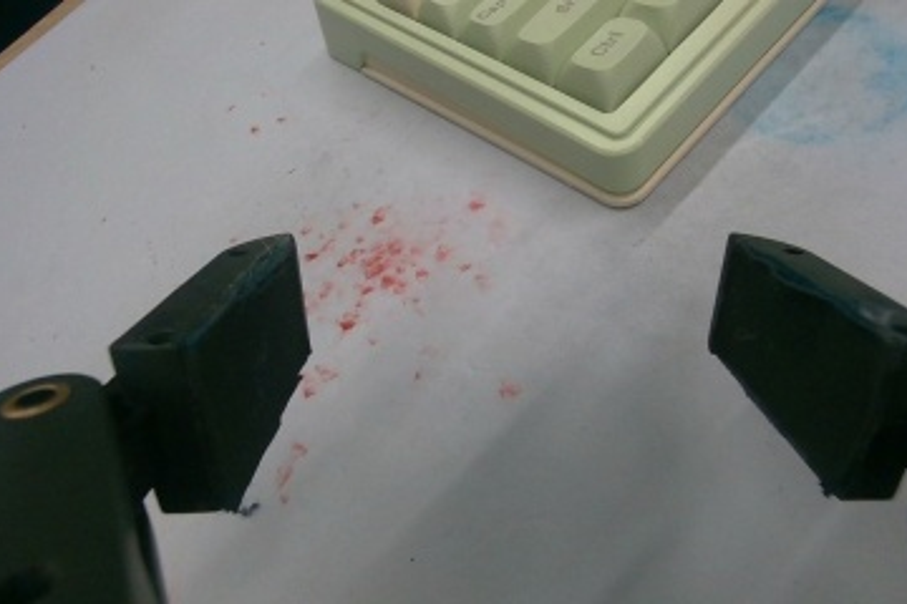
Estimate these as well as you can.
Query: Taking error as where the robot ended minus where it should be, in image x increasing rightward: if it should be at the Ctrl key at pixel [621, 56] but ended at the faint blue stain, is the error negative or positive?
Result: Positive
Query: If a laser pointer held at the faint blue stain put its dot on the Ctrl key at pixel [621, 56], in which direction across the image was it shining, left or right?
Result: Left
